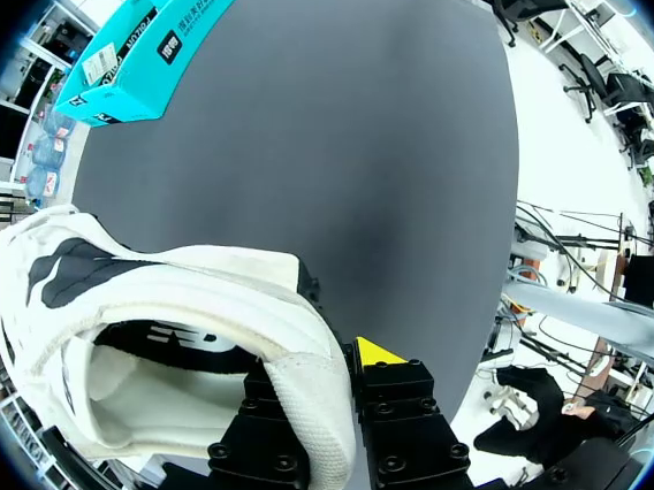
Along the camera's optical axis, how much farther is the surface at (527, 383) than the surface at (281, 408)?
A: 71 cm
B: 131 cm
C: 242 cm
A
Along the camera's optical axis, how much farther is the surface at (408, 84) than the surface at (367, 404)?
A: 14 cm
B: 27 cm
B
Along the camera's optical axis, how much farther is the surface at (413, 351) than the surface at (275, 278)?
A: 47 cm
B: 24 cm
B
